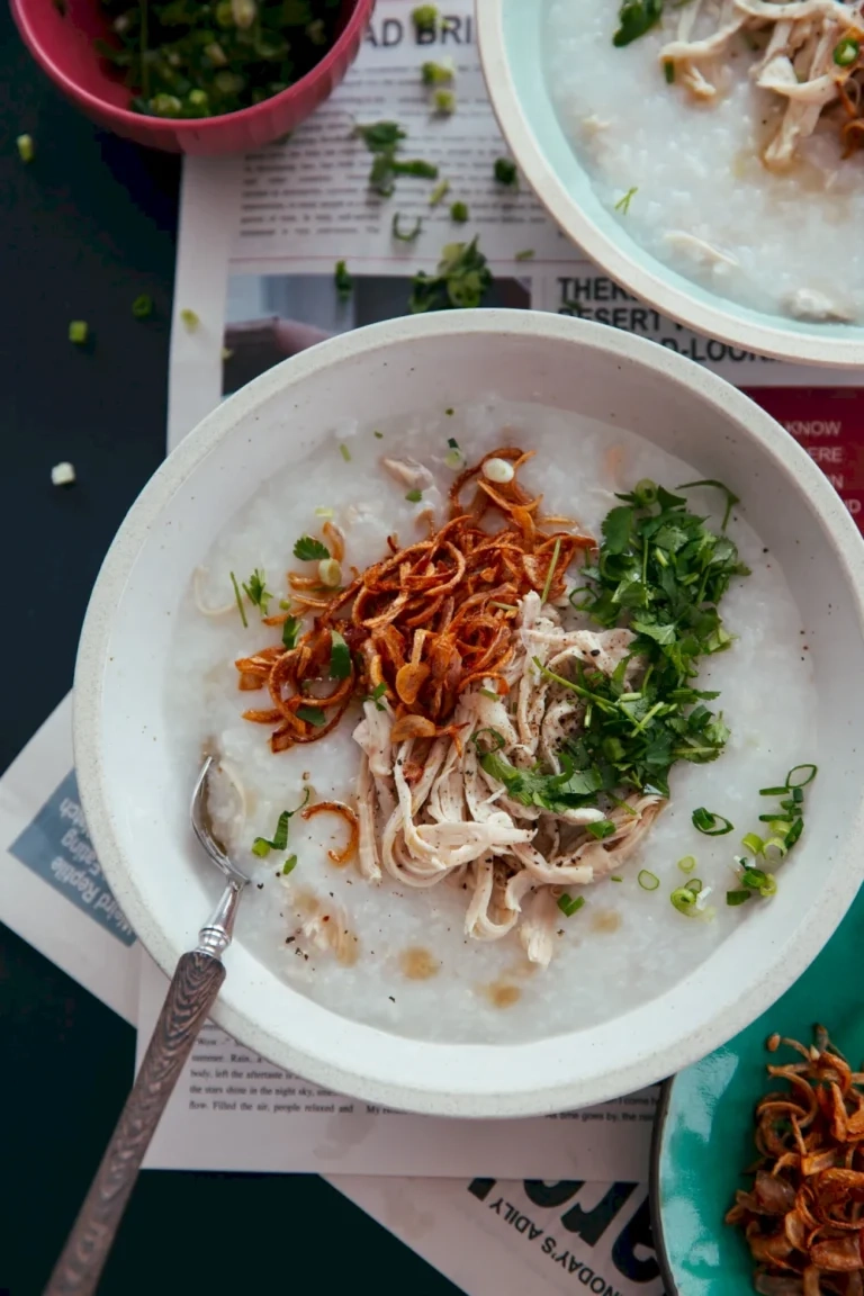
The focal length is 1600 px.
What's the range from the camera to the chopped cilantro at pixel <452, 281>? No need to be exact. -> about 461 millimeters
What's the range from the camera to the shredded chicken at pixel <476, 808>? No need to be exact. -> about 393 millimeters
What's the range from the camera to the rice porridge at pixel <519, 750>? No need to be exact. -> about 396 millimeters
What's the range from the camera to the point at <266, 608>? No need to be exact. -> about 406 millimeters
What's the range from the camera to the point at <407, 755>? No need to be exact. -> about 396 millimeters
